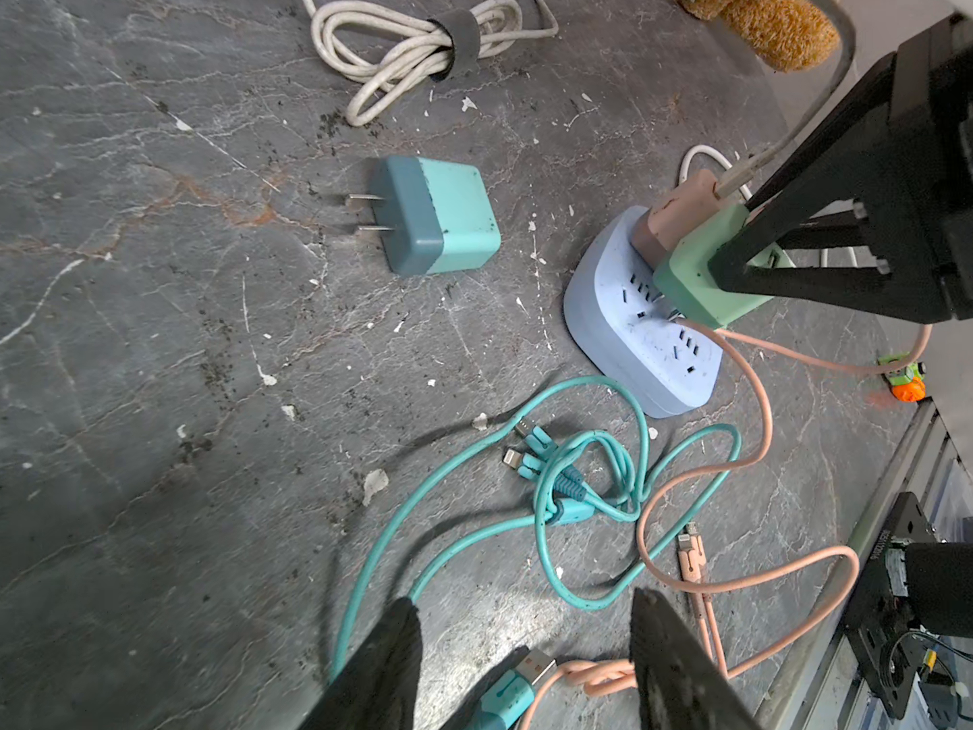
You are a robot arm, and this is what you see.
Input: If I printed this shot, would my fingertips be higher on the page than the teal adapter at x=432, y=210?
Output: no
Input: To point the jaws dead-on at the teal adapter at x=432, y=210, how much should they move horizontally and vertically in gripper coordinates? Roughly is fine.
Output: 4 cm to the left, 6 cm up
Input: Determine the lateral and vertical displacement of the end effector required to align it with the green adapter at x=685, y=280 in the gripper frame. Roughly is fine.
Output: 7 cm to the right, 3 cm up
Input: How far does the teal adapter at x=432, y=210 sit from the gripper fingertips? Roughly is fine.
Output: roughly 15 cm
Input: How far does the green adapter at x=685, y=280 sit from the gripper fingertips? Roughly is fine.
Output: roughly 16 cm
